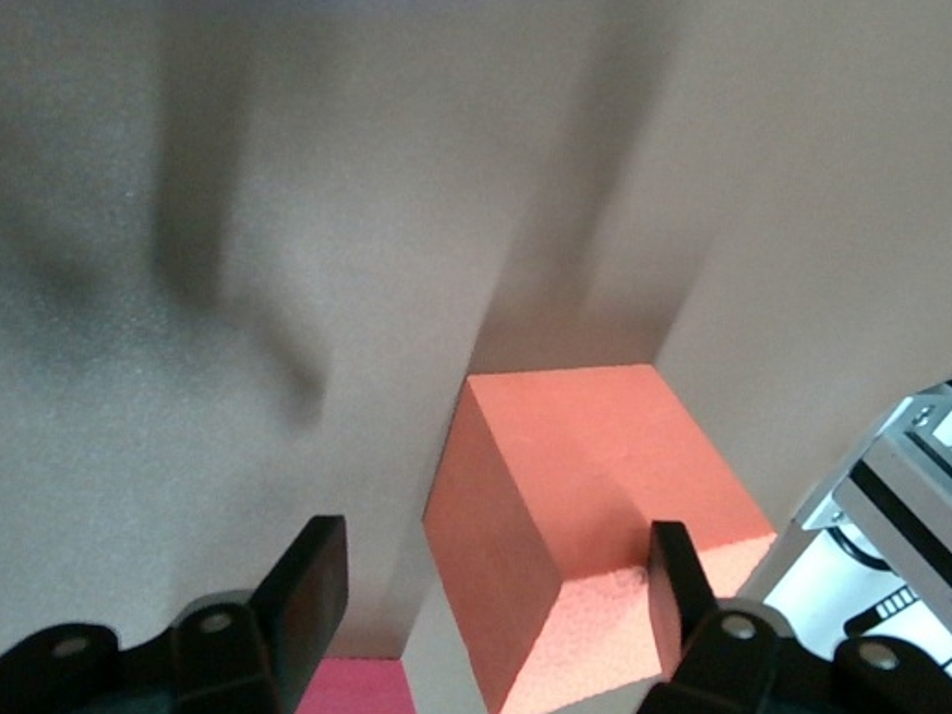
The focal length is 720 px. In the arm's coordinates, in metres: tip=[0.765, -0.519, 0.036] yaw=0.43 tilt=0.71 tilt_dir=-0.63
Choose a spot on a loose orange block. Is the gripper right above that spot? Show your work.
Loose orange block: pixel (593, 495)
Spot straight below the gripper: (497, 571)
Error right in the image ~ 0.024 m
Error up in the image ~ 0.014 m
Image right, in the arm's axes = (cos(yaw), sin(yaw)) = (cos(0.43), sin(0.43)) = (0.909, 0.417)
Image up, in the arm's axes = (-sin(yaw), cos(yaw)) = (-0.417, 0.909)
Move = error right * image right + error up * image up = 0.024 * (0.909, 0.417) + 0.014 * (-0.417, 0.909) = (0.016, 0.023) m
Target = tip + move = (0.765, -0.519) + (0.016, 0.023) = (0.781, -0.496) m
Distance to move = sqrt(0.016**2 + 0.023**2) = 0.028 m
Lined up (within 0.02 m)? 0.028 >= 0.02, so no
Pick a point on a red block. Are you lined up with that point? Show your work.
Red block: pixel (344, 700)
Spot straight below the gripper: (497, 571)
Error right in the image ~ -0.047 m
Error up in the image ~ -0.092 m
Image right, in the arm's axes = (cos(yaw), sin(yaw)) = (cos(0.43), sin(0.43)) = (0.909, 0.417)
Image up, in the arm's axes = (-sin(yaw), cos(yaw)) = (-0.417, 0.909)
Move = error right * image right + error up * image up = -0.047 * (0.909, 0.417) + (-0.092) * (-0.417, 0.909) = (-0.004, -0.103) m
Target = tip + move = (0.765, -0.519) + (-0.004, -0.103) = (0.761, -0.622) m
Distance to move = sqrt((-0.004)**2 + (-0.103)**2) = 0.103 m
Lined up (within 0.02 m)? 0.103 >= 0.02, so no
